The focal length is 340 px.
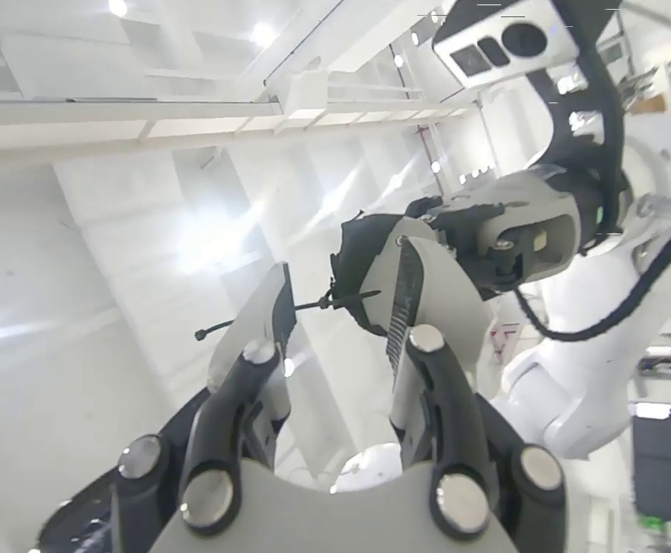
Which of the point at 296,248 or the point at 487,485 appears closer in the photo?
the point at 487,485

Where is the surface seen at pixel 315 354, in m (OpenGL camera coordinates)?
(-0.263, -1.028, -4.509)

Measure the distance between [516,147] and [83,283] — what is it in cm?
683.7

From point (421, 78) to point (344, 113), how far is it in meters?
2.187

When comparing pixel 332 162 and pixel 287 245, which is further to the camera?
pixel 332 162

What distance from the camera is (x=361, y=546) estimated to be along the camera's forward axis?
0.056 m

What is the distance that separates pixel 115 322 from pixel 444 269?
3817mm

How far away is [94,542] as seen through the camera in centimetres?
43.4

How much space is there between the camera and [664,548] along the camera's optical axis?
12.116 feet

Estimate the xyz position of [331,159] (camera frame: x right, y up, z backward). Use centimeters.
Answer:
(-7.0, 203.4, -567.2)

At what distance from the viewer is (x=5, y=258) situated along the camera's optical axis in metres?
2.833

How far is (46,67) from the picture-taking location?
292.8 centimetres

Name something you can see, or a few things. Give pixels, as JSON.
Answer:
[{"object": "zip tie", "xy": [320, 304]}]

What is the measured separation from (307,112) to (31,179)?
3.562 m

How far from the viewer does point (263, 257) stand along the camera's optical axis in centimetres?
471.6

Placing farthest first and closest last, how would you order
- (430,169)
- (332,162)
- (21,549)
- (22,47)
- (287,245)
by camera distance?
(430,169), (332,162), (287,245), (22,47), (21,549)

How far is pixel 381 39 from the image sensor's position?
4725 mm

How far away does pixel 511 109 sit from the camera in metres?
5.857
